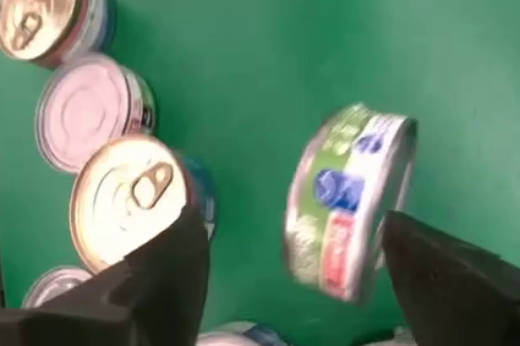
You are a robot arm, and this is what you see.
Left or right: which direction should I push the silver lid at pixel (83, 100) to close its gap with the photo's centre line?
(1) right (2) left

1

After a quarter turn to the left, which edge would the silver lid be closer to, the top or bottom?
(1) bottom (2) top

1

